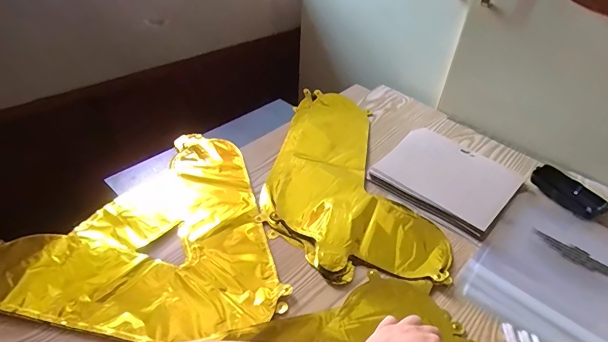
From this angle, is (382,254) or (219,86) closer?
(382,254)

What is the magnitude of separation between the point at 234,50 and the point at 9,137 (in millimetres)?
581

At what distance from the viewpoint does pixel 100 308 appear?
1.455ft

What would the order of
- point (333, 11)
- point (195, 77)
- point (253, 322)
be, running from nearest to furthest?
1. point (253, 322)
2. point (195, 77)
3. point (333, 11)

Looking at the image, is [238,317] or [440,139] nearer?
[238,317]

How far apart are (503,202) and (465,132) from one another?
8.59 inches

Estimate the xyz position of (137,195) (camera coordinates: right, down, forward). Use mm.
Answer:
(-282, 41, 647)

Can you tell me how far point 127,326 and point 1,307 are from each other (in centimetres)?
14.7

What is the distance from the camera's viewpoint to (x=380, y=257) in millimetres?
511

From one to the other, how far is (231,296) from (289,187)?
0.212 meters

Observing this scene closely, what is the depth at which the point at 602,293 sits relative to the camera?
0.491 metres

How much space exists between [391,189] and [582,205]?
0.986 ft

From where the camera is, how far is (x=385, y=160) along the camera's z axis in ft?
2.177

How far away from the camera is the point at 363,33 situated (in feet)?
4.352

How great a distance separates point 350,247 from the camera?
1.697 ft

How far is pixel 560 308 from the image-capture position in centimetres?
47.8

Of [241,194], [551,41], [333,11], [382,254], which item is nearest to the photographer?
[382,254]

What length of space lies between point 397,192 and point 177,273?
35.5 cm

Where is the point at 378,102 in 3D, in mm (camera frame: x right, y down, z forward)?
(164, -152, 841)

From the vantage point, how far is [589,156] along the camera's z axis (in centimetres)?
76.0

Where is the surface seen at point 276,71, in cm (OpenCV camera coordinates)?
(-8.0, -28.8, 110.7)

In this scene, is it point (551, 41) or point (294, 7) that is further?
point (294, 7)

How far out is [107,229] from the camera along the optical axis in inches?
20.93
